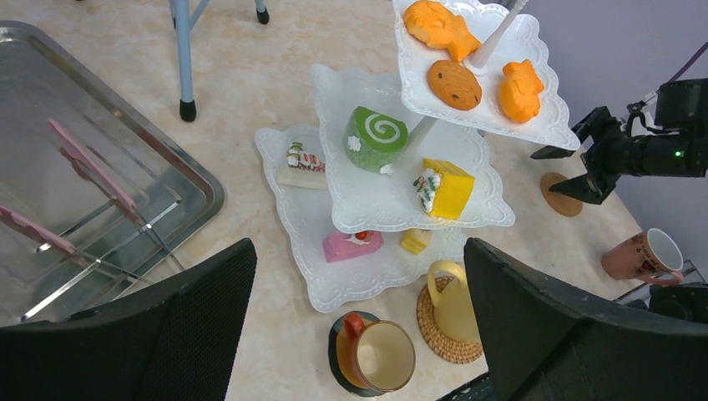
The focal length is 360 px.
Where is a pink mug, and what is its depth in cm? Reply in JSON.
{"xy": [647, 256], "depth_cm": 53.7}
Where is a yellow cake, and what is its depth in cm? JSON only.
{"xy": [443, 184], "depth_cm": 32.4}
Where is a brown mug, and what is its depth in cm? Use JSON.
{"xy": [381, 351], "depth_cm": 35.4}
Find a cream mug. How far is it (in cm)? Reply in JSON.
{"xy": [453, 311], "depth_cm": 39.2}
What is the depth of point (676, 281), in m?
0.542
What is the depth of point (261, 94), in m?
0.523
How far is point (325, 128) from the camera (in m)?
0.350
